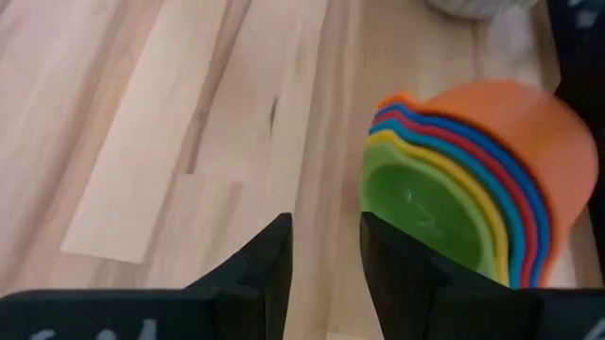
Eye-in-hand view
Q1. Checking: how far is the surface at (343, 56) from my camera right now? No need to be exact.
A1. around 21 cm

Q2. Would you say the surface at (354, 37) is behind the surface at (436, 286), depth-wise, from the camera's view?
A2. yes

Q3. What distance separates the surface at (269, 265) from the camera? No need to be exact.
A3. around 7 cm

